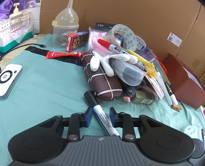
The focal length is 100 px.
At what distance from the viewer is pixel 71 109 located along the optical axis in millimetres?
153

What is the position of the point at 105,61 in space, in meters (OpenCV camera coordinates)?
(0.010, -0.052, 0.190)

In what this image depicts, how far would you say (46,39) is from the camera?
297 millimetres

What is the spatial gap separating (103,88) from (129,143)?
0.120 meters

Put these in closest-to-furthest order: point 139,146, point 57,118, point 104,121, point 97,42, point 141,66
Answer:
point 139,146 < point 57,118 < point 104,121 < point 141,66 < point 97,42

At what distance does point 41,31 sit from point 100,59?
0.370 metres

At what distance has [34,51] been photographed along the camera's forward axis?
0.757 ft

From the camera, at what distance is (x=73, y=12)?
22.0 centimetres

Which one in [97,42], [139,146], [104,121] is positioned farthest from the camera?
[97,42]

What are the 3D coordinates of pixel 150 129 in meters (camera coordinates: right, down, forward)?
(0.041, 0.035, 0.064)

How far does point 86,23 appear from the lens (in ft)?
0.960

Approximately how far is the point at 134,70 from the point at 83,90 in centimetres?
10.4

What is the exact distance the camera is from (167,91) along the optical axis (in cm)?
27.1

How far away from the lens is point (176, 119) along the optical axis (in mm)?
204

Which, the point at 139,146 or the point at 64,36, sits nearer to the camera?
the point at 139,146

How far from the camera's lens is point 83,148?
4.9cm

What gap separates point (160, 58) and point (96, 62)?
0.331 metres

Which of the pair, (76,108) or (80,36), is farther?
(80,36)

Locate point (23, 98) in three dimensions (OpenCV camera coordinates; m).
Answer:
(-0.145, 0.021, 0.132)

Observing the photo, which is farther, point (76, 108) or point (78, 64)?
point (78, 64)

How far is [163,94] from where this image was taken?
0.687 ft

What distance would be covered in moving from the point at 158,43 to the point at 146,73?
22.5 cm

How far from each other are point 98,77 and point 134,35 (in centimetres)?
17.1
